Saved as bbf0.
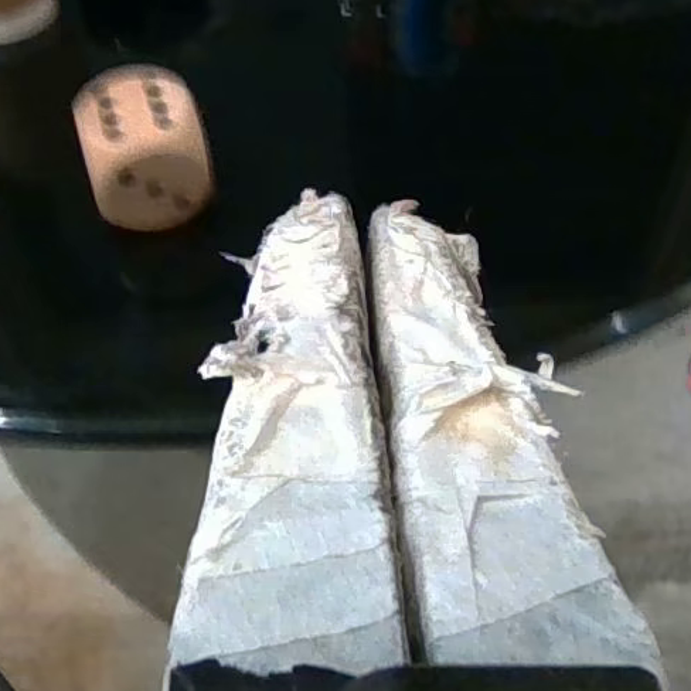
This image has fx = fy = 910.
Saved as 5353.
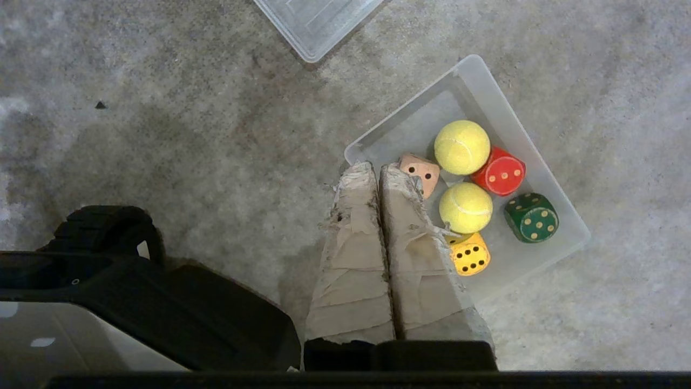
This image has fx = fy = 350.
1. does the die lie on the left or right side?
right
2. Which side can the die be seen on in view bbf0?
left
